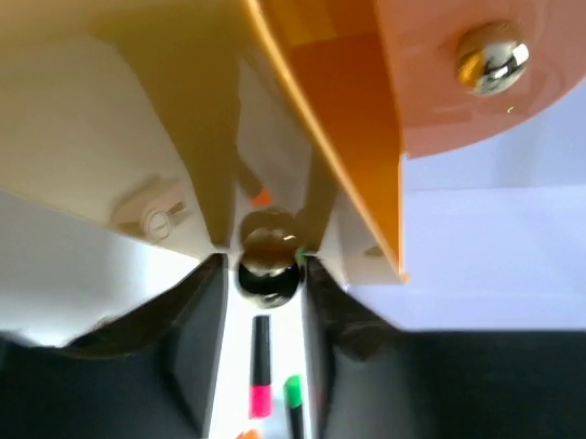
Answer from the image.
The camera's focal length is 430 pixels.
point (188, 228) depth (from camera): 0.128 metres
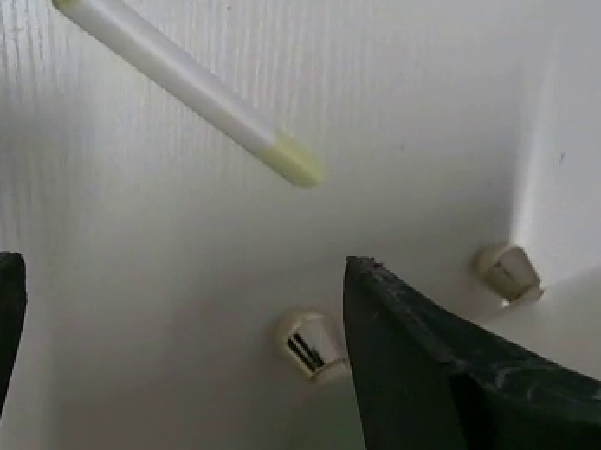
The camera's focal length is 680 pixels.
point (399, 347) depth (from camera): 0.110 metres
